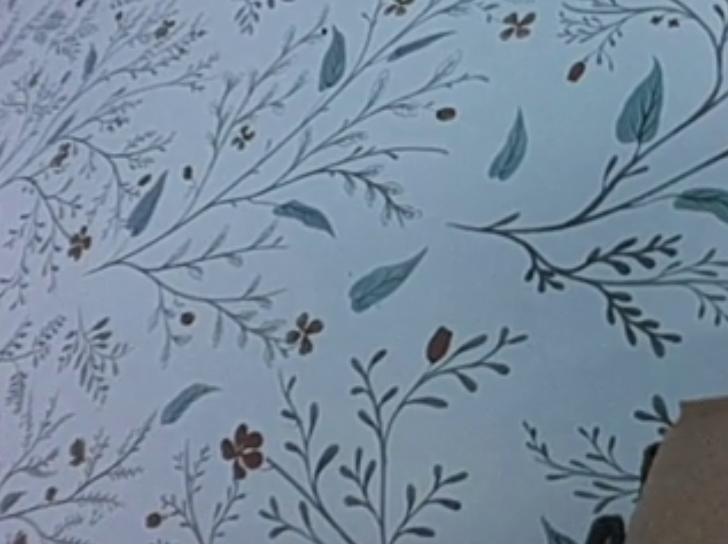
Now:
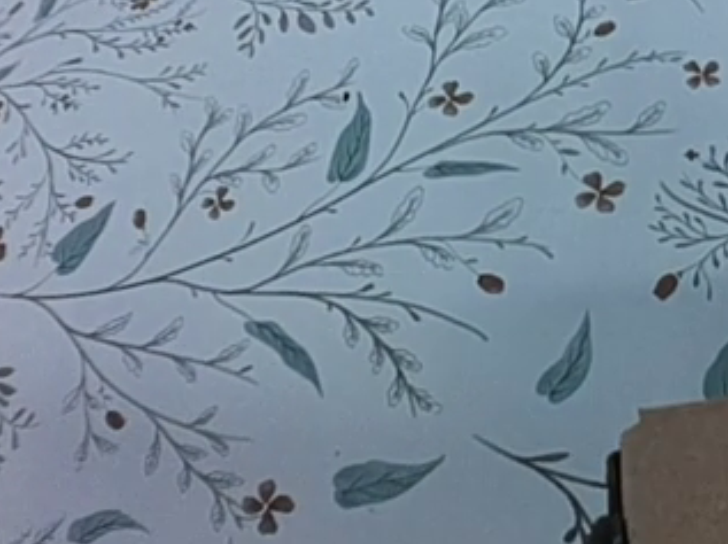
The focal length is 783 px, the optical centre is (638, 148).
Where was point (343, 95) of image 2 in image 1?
[321, 31]
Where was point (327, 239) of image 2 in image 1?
[324, 129]
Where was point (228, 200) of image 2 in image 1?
[250, 133]
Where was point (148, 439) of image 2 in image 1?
[213, 321]
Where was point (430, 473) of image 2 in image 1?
[419, 263]
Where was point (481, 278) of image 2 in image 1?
[438, 113]
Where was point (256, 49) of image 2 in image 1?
[253, 27]
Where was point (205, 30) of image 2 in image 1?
[214, 30]
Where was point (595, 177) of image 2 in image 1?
[513, 16]
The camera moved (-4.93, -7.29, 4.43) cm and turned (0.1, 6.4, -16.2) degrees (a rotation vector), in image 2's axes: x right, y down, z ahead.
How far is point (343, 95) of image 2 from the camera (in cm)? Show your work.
Same point in image 1: (321, 31)
Lens distortion: too large to triangulate
Depth by eye ≈ 25.8 cm
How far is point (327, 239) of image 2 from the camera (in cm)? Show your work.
Same point in image 1: (324, 129)
Lens distortion: too large to triangulate
Depth by eye ≈ 22.7 cm
